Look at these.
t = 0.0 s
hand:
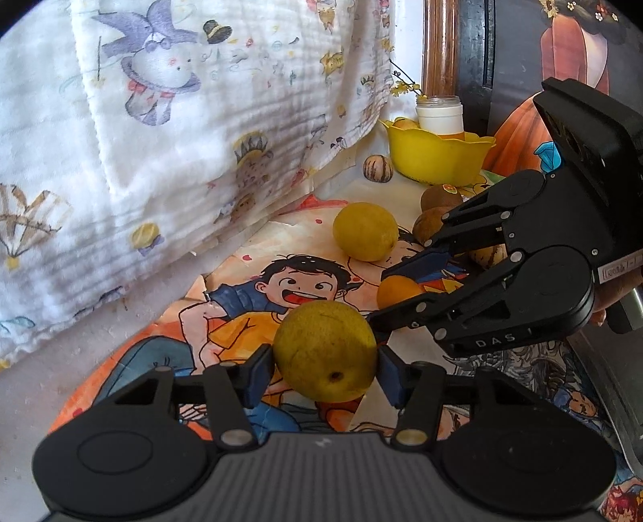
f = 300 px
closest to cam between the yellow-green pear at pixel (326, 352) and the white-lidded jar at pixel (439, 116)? the yellow-green pear
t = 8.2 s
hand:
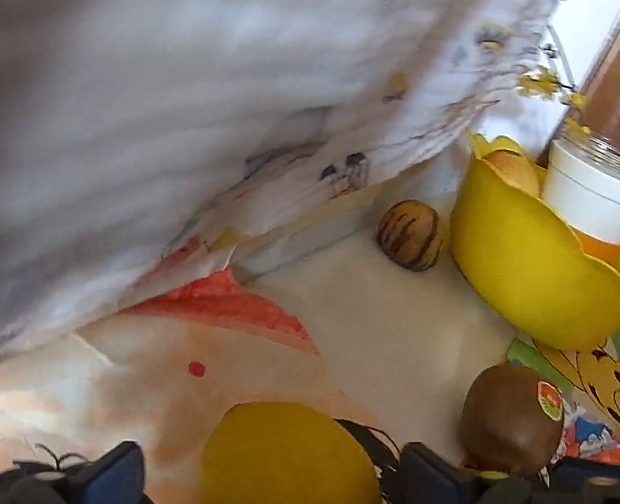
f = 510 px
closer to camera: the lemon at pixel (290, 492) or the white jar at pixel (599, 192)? the lemon
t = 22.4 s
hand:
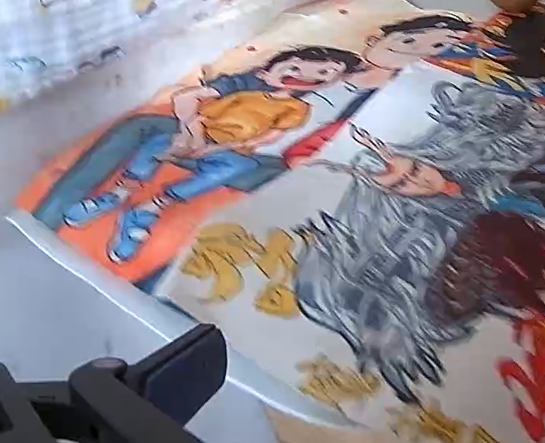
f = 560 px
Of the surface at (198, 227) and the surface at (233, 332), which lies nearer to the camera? the surface at (233, 332)
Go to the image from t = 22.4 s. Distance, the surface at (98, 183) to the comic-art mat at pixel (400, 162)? 0.179 meters
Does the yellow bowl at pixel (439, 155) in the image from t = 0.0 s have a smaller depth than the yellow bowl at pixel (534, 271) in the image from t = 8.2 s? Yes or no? no
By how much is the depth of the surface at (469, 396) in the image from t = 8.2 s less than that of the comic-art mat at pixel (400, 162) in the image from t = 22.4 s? 0.058 meters
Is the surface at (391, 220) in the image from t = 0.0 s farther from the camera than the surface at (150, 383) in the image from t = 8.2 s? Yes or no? yes
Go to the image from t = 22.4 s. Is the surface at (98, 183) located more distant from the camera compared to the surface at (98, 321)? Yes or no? yes
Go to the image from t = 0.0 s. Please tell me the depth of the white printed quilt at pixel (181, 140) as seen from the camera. 0.119 meters
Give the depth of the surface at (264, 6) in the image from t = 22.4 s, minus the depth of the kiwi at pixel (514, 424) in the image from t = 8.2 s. 0.242 meters
